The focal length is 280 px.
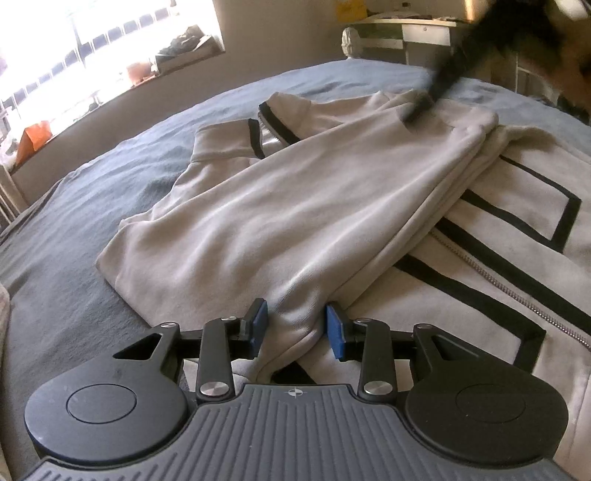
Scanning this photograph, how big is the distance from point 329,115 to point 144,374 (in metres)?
0.380

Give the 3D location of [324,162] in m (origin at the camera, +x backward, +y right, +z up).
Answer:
(-0.256, 0.026, 0.076)

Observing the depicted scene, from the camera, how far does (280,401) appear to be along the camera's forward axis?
6.0cm

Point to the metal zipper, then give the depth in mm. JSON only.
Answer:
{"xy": [505, 288], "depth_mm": 145}

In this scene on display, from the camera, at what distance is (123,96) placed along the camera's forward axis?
110.5 cm

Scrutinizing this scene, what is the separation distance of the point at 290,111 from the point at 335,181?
17.1cm

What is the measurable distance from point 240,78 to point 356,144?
1415mm

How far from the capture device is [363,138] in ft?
0.913

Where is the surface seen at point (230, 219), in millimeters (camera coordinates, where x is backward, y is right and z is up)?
(-214, -53, 18)

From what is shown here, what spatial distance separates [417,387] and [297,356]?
90mm

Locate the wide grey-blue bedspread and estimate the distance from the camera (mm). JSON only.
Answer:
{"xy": [85, 207], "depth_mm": 383}

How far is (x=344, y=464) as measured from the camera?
0.133ft

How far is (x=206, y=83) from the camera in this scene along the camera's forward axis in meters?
1.290

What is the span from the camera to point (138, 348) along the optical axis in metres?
0.080

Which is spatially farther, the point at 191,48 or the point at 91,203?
the point at 191,48

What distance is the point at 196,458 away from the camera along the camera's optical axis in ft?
0.131

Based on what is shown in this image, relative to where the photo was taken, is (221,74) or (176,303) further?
(221,74)

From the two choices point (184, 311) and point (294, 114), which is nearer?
point (184, 311)

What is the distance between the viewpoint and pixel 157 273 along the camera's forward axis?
18.8cm
